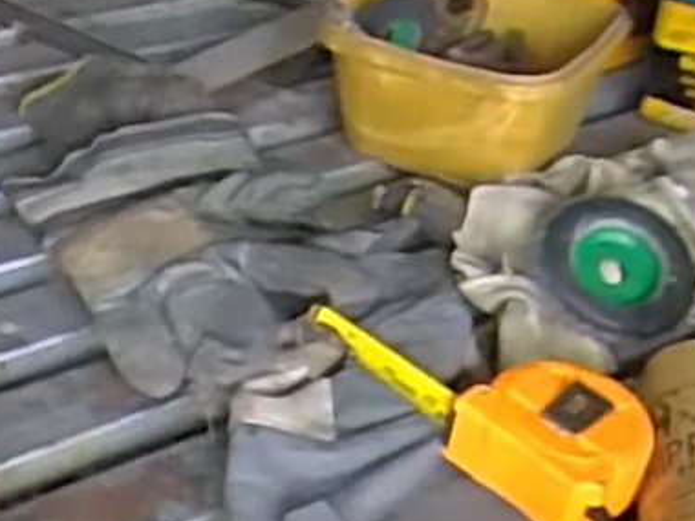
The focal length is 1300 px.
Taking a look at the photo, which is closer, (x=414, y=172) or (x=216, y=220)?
(x=216, y=220)

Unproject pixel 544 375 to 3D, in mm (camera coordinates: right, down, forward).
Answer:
(90, 53, 596)

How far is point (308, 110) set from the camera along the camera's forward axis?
902 millimetres

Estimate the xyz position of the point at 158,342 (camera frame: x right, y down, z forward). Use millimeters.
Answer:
(-92, 40, 633)

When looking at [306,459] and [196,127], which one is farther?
[196,127]

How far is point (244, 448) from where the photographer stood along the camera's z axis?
575mm

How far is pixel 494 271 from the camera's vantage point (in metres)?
0.722

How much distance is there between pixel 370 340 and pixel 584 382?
102 mm

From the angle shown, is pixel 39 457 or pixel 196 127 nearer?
pixel 39 457

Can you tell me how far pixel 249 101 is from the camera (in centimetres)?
91.8

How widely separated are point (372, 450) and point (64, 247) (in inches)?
8.72

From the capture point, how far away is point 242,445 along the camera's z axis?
576 millimetres

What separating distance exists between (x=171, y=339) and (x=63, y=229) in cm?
13.5

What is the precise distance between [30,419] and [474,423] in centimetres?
21.2

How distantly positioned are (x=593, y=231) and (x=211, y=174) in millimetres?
219

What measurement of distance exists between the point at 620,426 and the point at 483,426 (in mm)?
62

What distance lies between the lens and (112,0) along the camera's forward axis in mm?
1056

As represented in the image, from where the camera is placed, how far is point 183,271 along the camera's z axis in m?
0.658

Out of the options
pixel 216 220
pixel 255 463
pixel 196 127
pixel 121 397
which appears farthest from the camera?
pixel 196 127

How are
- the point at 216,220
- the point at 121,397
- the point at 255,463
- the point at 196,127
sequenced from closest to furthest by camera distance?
the point at 255,463, the point at 121,397, the point at 216,220, the point at 196,127

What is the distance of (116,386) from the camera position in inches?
25.05

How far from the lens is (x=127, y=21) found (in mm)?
1039

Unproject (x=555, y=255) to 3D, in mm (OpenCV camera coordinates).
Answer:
(113, -3, 706)
